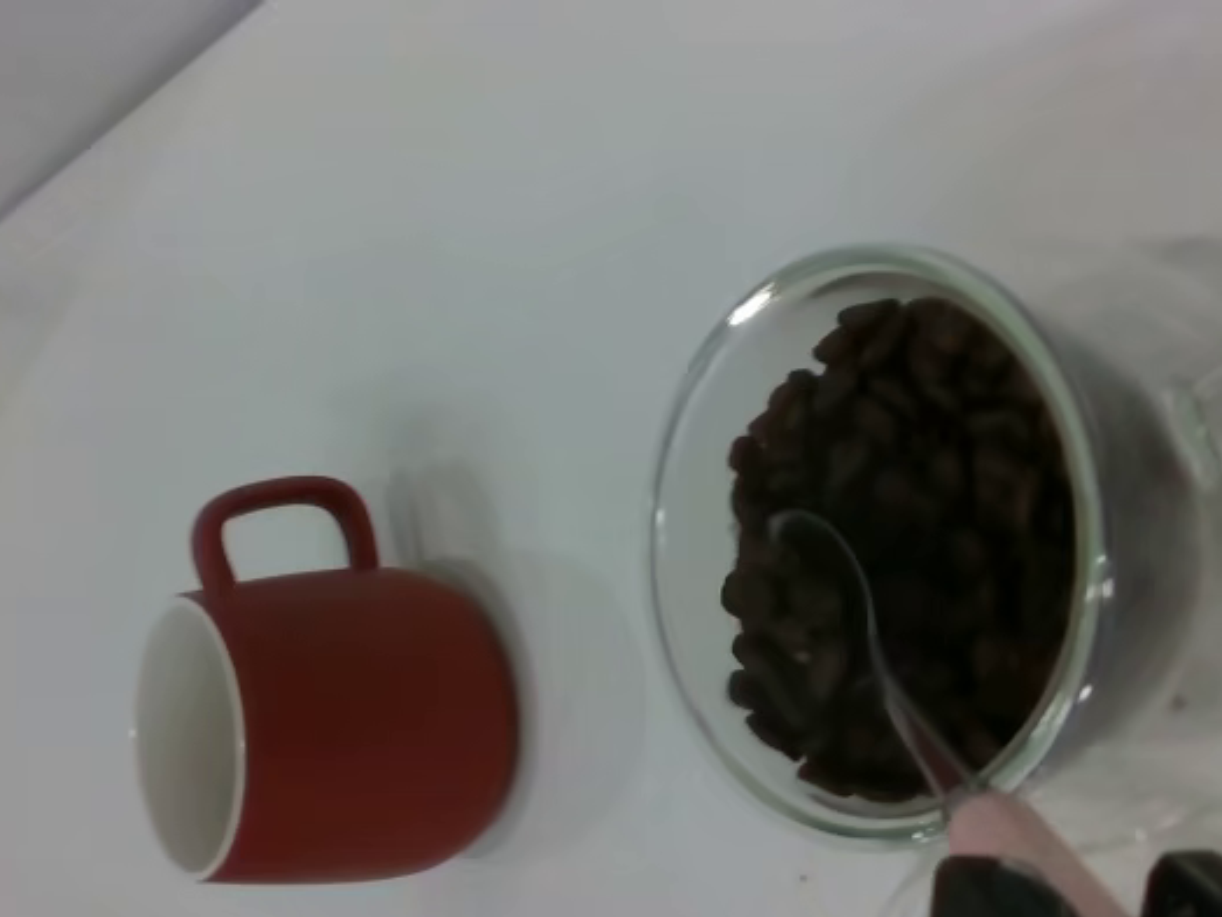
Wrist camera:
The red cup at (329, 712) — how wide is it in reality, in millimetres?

108

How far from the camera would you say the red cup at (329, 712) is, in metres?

0.374

